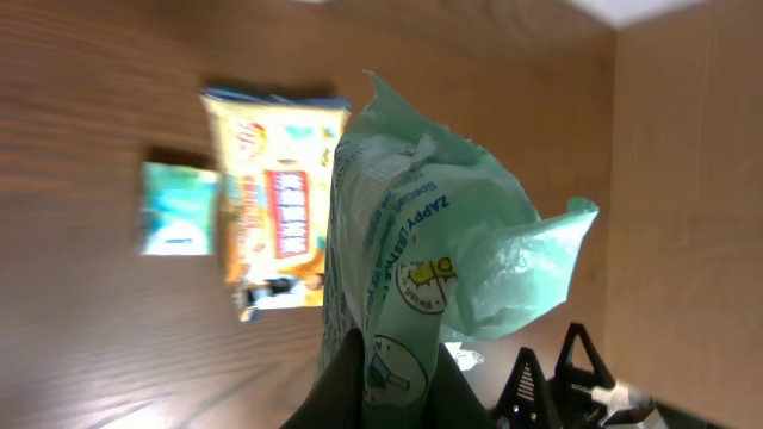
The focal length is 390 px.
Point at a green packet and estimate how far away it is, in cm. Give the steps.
Location: (179, 185)
Edge pixels: (177, 254), (180, 166)
Span in pixels = √((180 - 177)² + (254 - 166)²) = 88 px
Actual span ≈ 7.4 cm
Distance from the camera = focal length × actual span / span in pixels = 390 × 7.4 / 88 = 32.8 cm
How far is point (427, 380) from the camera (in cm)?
6.8
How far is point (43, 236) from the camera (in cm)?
29.0
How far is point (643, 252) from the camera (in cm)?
85.3
